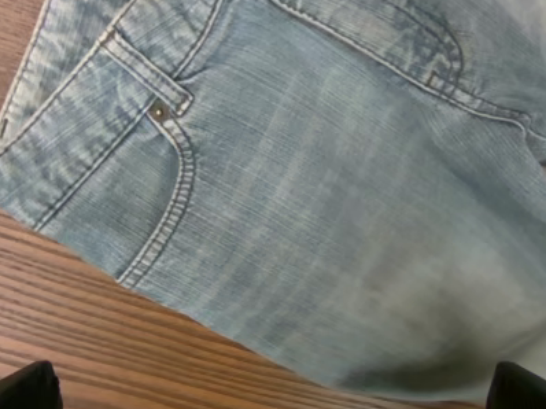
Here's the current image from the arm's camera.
<question>Describe the move, relative to the hand, that would put the fingertips at the denim.</question>
<answer>1 mm right / 2 mm up / 193 mm forward.</answer>
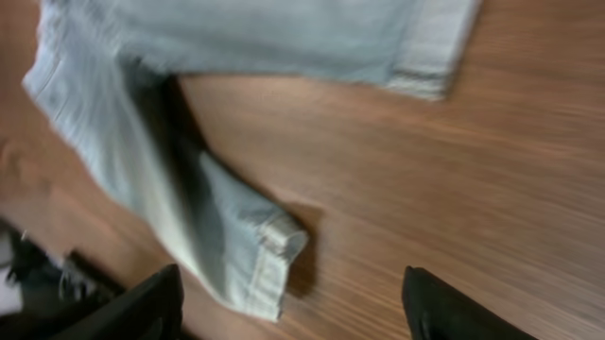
<question>Describe the move, relative to the hand, that would put the fingertips at the denim.
a) 227 mm left / 56 mm up / 331 mm forward b) 227 mm right / 56 mm down / 331 mm forward c) 227 mm left / 56 mm down / 331 mm forward d) 227 mm right / 56 mm up / 331 mm forward</question>
<answer>a</answer>
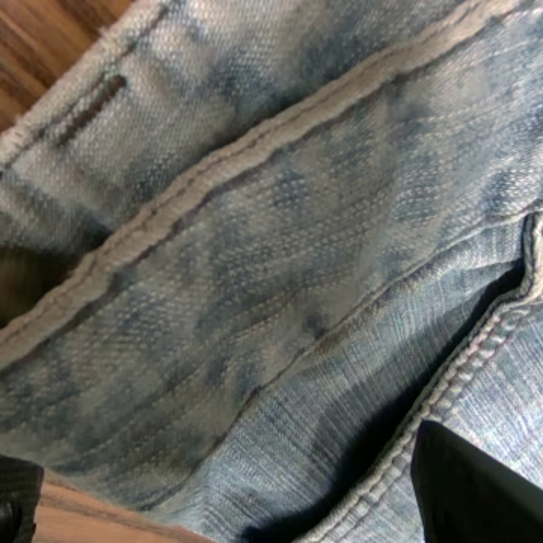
<question>Describe the move, relative to the hand, that would put the fingertips at the denim.
a) 4 mm right / 46 mm down / 15 mm back b) 4 mm right / 46 mm up / 15 mm back</question>
<answer>b</answer>
